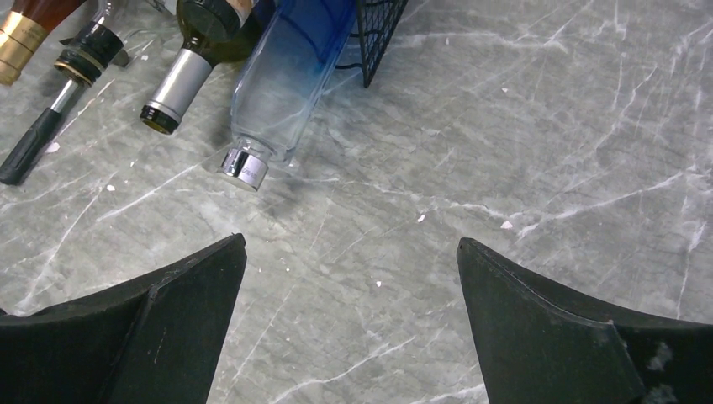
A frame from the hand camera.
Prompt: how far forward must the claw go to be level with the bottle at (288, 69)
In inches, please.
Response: 7.0in more.

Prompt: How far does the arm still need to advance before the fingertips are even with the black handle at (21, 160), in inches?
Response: Around 6.6in forward.

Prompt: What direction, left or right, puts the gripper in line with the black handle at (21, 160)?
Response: Left, judging by the image.

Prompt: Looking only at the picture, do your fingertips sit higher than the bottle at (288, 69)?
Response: No.

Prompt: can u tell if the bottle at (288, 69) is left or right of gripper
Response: Left, that's it.

